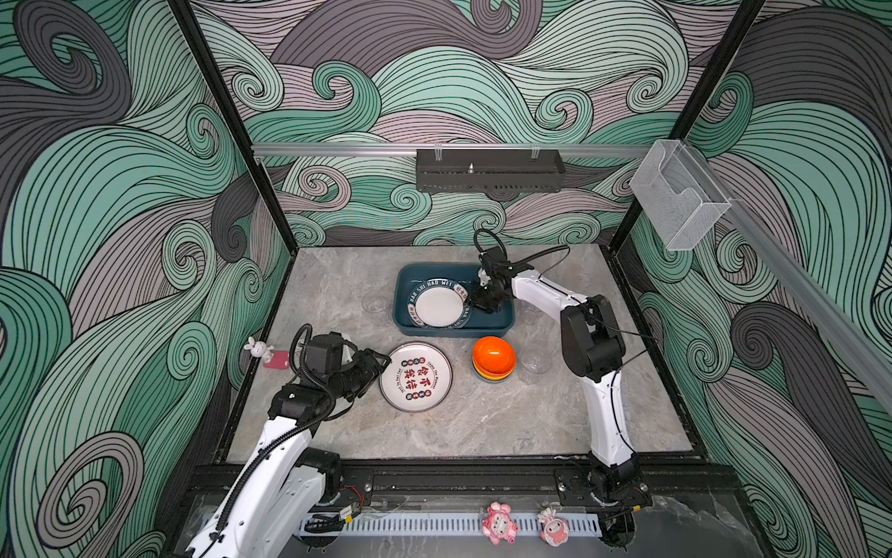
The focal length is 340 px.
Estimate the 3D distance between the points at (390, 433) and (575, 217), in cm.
92.7
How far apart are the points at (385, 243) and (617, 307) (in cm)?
82.5
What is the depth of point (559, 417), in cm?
85.6
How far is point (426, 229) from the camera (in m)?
1.23
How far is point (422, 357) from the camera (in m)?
0.96
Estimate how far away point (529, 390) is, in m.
0.90
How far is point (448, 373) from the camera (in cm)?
91.1
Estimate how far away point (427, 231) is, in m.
1.24
